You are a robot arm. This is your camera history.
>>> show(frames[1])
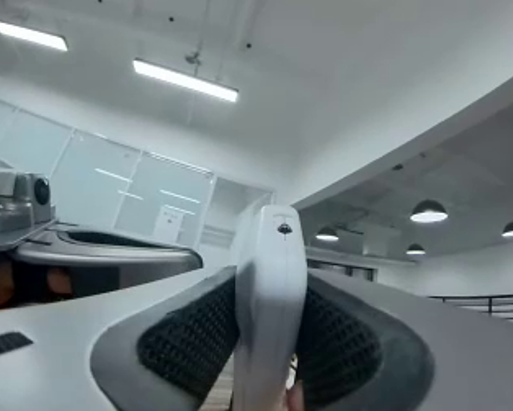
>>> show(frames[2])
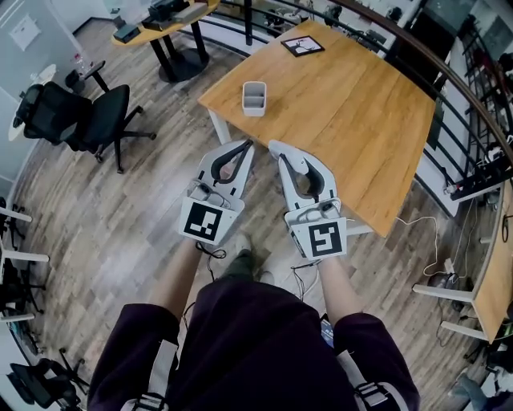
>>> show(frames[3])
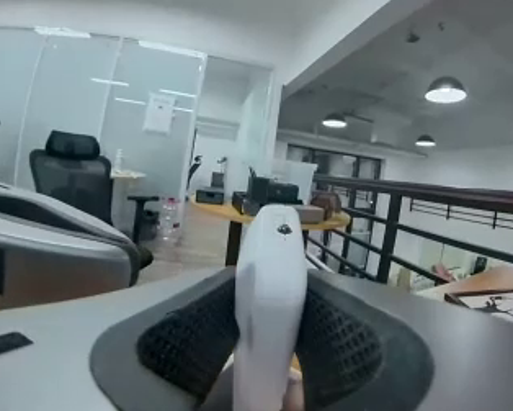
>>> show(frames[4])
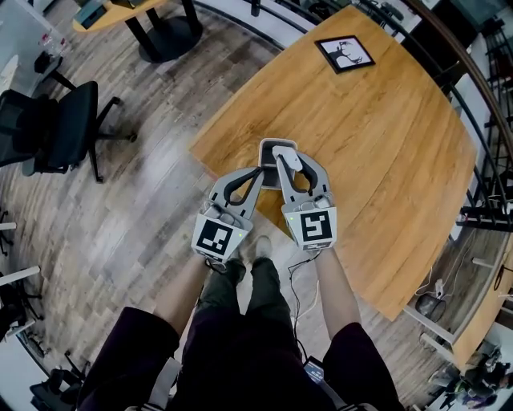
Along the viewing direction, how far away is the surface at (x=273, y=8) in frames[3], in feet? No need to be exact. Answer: Estimated at 9 feet.
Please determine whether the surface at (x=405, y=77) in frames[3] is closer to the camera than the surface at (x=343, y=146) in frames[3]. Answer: yep
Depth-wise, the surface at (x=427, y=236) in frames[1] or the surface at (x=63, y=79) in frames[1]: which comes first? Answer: That would be the surface at (x=63, y=79) in frames[1].
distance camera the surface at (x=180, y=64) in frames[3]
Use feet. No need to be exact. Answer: It's roughly 9 feet from the lens.
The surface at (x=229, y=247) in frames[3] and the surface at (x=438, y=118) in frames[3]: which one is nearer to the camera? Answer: Going with the surface at (x=229, y=247) in frames[3].
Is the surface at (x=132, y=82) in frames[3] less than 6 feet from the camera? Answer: nope
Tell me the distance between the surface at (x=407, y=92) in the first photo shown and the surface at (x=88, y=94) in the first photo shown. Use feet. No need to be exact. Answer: ~15 feet
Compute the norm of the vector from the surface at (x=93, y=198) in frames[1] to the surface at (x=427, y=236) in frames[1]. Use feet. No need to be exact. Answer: Somewhere around 29 feet.
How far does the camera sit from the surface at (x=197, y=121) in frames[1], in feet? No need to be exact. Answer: It's about 12 feet away.
